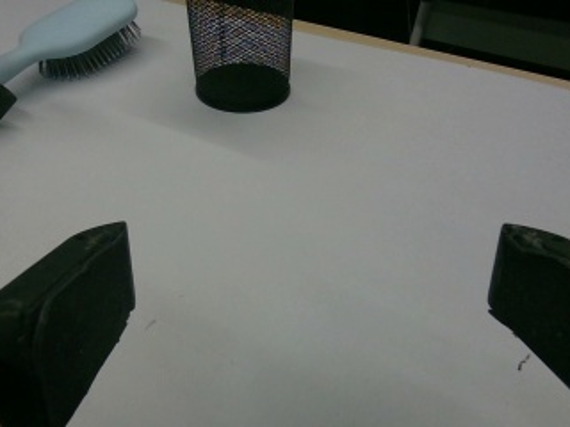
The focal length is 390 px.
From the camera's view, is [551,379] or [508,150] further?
[508,150]

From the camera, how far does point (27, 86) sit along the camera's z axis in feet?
1.077

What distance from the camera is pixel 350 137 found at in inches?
11.58

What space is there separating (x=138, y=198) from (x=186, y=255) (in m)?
0.057

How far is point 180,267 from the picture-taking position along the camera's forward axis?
7.81 inches

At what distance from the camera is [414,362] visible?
169mm

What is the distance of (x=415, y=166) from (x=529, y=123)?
129mm

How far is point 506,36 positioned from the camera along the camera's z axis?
4.799ft

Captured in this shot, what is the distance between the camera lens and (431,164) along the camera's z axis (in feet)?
0.899

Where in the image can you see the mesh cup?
(243, 48)

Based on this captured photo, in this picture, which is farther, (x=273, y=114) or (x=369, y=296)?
(x=273, y=114)

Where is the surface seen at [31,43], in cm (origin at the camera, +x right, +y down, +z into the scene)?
(-21.2, -14.2, 31.5)

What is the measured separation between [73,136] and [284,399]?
23.6 cm

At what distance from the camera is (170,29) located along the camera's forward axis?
442 mm

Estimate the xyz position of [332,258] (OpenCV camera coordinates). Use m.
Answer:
(0.025, 0.024, 0.208)

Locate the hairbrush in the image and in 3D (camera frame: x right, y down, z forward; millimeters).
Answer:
(68,31), at (-187, -158, 328)

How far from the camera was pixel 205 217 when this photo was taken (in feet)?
0.739

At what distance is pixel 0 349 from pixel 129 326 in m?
0.125

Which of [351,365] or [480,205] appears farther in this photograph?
[480,205]
